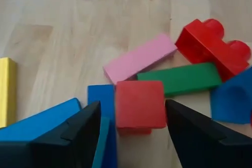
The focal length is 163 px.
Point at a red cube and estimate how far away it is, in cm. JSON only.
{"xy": [140, 104], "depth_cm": 9.8}
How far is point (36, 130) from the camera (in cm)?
13.9
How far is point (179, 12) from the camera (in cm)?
19.8
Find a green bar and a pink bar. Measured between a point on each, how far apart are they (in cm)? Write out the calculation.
Green bar: at (180, 79), depth ≈ 15.0 cm
Pink bar: at (140, 58), depth ≈ 16.2 cm
Difference across the image ≈ 4.2 cm
Depth difference = 16.2 - 15.0 = 1.2 cm
Total distance = √(difference across the image² + depth difference²) = √(4.2² + 1.2²) = 4.4 cm
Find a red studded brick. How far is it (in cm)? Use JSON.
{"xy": [213, 45], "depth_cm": 14.4}
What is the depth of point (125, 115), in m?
0.096
